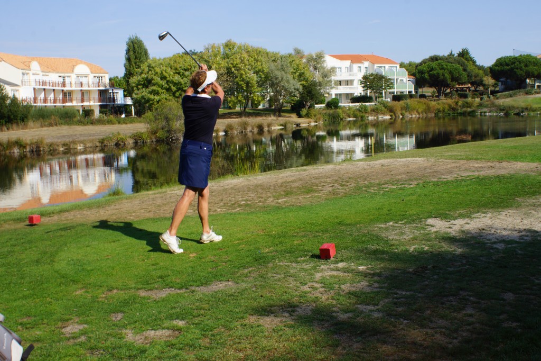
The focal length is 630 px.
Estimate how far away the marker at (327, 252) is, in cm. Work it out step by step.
Edges: (319, 251), (336, 251)
Real size across the view ~ 14.4 cm
Size in pixels = 336 - 319 = 17 px
Distance from the camera = focal length * real size / size in pixels = 630 * 14.4 / 17 = 533.6 cm
